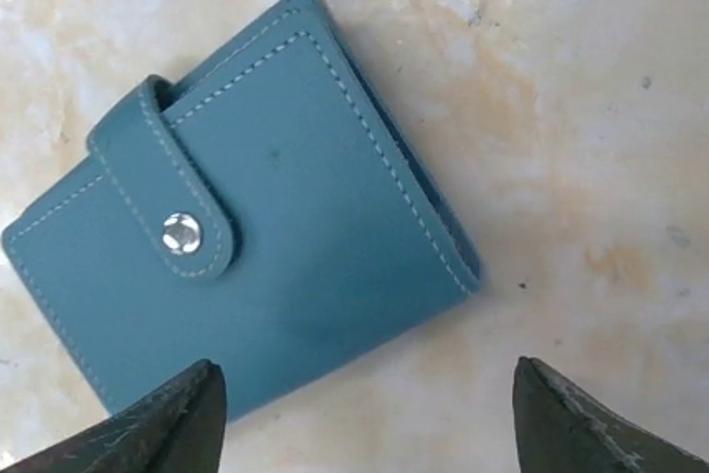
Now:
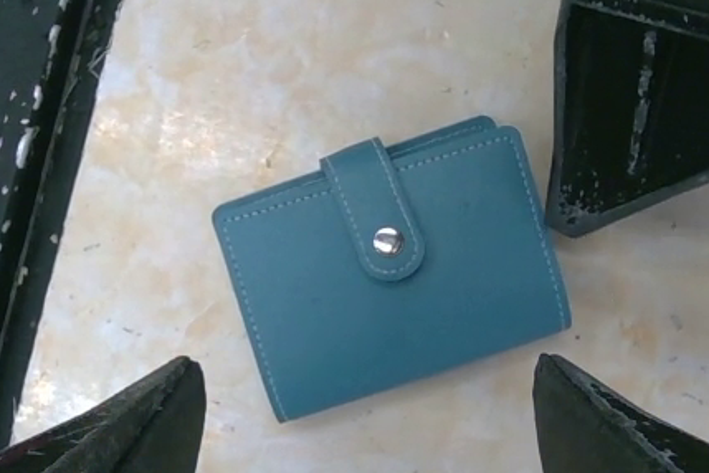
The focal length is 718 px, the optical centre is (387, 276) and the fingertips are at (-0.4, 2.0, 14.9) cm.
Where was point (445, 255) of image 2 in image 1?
[265, 230]
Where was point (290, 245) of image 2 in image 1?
[86, 253]
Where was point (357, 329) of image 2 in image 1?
[194, 345]
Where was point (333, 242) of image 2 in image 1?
[128, 241]
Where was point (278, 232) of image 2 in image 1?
[68, 240]
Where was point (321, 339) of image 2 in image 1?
[158, 362]
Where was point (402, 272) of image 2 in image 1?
[213, 269]
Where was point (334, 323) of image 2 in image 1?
[165, 341]
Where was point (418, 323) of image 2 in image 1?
[264, 325]
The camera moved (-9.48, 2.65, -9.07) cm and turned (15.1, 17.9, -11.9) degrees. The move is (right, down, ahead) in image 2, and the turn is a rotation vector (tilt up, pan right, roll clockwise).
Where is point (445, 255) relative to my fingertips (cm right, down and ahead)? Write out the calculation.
Same point in image 1: (265, 230)
Lens distortion: small
Corrected for the turn = (265, 230) rotated by (-15.1, -17.9, 11.9) degrees = (2, 374)
Shift in x = 2 - 445 = -443 px
Pixels from centre = 2 - 387 = -385 px
Depth = (focal length * move right - pixels from centre * move ahead) / shift = (718 * (-9.48) - (-385) * (-9.07)) / (-443) = (-6806.64 - 3491.95) / (-443) = -10298.59 / (-443) = 23.2 cm
Right of the camera = (x - centre x) * depth / focal length = (445 - 387) * 23.2 / 718 = 1.9 cm
Down from the camera = (y - centre y) * depth / focal length = (255 - 276) * 23.2 / 718 = -0.7 cm
From the fingertips = (right, down, depth) - fingertips = (1.9, -0.7, 23.2) - (-0.4, 2.0, 14.9) = (2.3, -2.7, 8.3) cm
Would the fingertips close on that exact spot? no
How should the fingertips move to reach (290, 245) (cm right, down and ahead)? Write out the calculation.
Same point in image 1: (86, 253)
Lens distortion: small
Corrected for the turn = (86, 253) rotated by (-15.1, -17.9, 11.9) degrees = (-244, 357)
Shift in x = -244 - 290 = -534 px
Pixels from centre = -244 - 387 = -631 px
Depth = (focal length * move right - pixels from centre * move ahead) / shift = (718 * (-9.48) - (-631) * (-9.07)) / (-534) = (-6806.64 - 5723.17) / (-534) = -12529.81 / (-534) = 23.5 cm
Right of the camera = (x - centre x) * depth / focal length = (290 - 387) * 23.5 / 718 = -3.2 cm
Down from the camera = (y - centre y) * depth / focal length = (245 - 276) * 23.5 / 718 = -1.0 cm
From the fingertips = (right, down, depth) - fingertips = (-3.2, -1.0, 23.5) - (-0.4, 2.0, 14.9) = (-2.8, -3.0, 8.6) cm
Would the fingertips close on that exact spot? no
